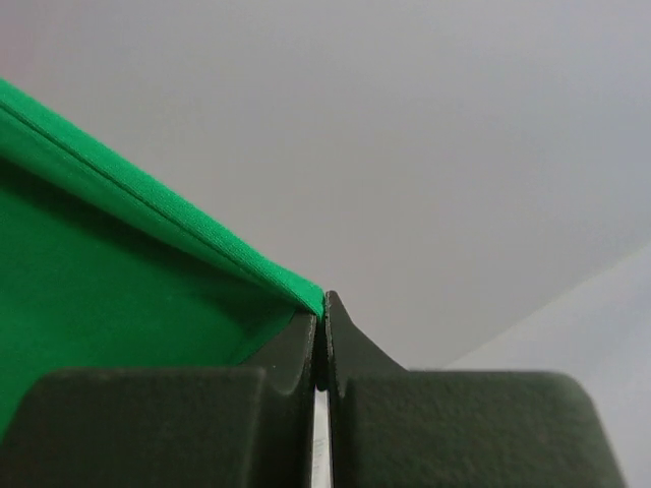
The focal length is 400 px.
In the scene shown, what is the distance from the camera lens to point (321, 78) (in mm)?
531

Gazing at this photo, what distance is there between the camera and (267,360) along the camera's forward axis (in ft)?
0.28

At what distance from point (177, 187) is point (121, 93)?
0.532ft

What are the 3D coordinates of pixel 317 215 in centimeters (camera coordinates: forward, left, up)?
(60.7, 1.2, 5.1)

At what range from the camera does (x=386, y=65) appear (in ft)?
1.67

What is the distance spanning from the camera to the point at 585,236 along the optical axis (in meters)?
0.54

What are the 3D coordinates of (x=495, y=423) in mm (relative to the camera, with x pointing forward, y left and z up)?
(31, -13, -14)

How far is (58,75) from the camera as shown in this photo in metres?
0.62

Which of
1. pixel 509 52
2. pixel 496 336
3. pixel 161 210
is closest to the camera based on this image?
pixel 161 210

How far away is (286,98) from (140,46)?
22.9 centimetres

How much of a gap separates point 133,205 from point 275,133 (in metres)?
0.49

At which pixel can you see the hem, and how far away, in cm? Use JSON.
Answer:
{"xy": [154, 203], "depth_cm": 10.6}

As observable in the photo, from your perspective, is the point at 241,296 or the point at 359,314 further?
the point at 359,314

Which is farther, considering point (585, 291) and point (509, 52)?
point (585, 291)

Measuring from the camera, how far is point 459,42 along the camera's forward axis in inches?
19.04

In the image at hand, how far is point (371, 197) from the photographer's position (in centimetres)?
57.8

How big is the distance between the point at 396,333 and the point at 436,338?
0.216ft

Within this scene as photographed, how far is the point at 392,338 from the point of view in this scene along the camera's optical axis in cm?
66.8
